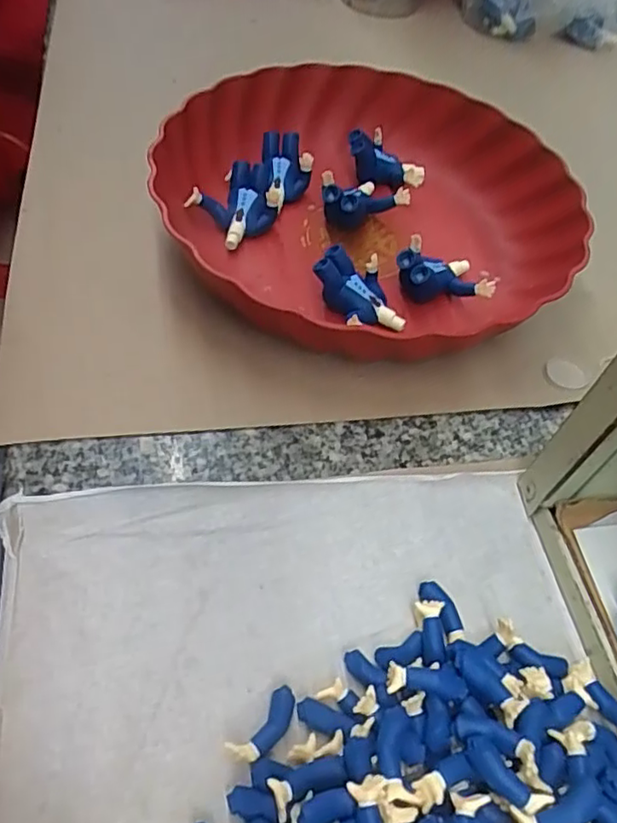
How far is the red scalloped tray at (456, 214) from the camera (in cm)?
36.6
